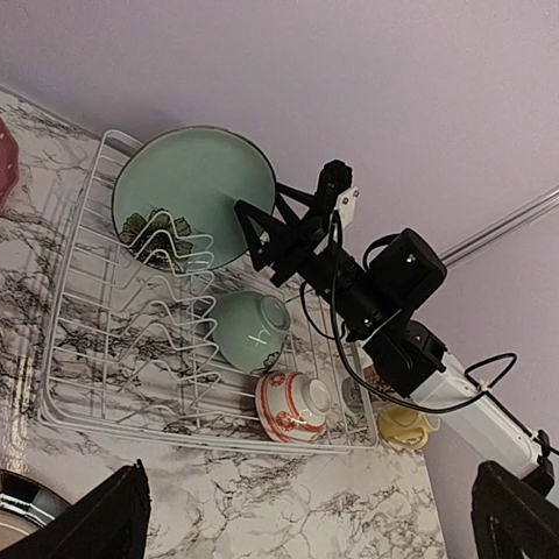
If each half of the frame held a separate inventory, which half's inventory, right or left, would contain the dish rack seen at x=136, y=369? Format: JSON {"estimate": "left"}
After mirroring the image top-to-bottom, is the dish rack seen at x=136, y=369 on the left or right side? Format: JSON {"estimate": "left"}
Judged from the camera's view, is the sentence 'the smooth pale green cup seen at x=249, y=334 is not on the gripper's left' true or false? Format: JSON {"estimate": "false"}
